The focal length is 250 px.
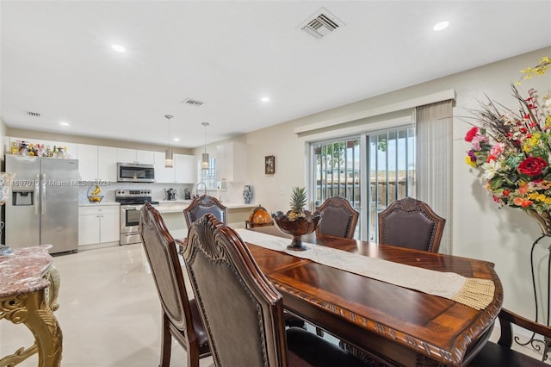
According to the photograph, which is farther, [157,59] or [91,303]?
[91,303]

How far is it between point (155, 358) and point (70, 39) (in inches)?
98.3

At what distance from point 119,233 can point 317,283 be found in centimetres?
554

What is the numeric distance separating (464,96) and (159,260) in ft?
9.73

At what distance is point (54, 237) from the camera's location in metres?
4.50

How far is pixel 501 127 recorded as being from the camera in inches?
79.0

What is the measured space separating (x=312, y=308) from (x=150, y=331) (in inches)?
76.0

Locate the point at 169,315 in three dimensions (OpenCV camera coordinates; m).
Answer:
(-0.60, 0.75, 1.44)

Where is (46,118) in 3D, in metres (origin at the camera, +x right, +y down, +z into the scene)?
(-3.70, -1.05, 4.08)

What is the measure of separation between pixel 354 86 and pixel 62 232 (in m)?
5.42

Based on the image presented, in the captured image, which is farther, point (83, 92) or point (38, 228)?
point (38, 228)

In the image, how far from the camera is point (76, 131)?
4953 millimetres

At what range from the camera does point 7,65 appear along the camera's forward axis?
7.68ft

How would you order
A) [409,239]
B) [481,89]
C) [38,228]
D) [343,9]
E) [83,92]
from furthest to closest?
1. [38,228]
2. [83,92]
3. [481,89]
4. [409,239]
5. [343,9]

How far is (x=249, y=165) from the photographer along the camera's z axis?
203 inches

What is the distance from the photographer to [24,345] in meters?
2.04

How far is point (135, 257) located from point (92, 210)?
1540 millimetres

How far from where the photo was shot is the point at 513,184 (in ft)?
5.93

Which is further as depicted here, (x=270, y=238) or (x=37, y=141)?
(x=37, y=141)

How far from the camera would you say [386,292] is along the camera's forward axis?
1025 mm

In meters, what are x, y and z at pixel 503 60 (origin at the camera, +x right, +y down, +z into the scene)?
(2.04, -1.10, 2.26)

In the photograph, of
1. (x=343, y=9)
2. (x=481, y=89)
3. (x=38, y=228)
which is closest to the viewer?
(x=343, y=9)

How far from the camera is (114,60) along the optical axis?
2260mm
